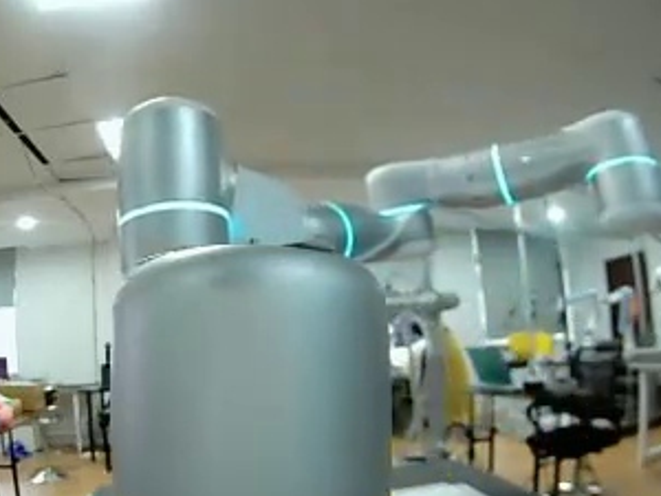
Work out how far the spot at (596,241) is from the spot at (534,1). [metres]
Approx. 3.87 meters
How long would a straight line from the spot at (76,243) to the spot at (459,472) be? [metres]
Approx. 5.10 meters
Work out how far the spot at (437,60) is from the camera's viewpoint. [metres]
Approx. 2.71 meters
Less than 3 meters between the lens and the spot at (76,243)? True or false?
False
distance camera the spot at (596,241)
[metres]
Approx. 5.09 meters
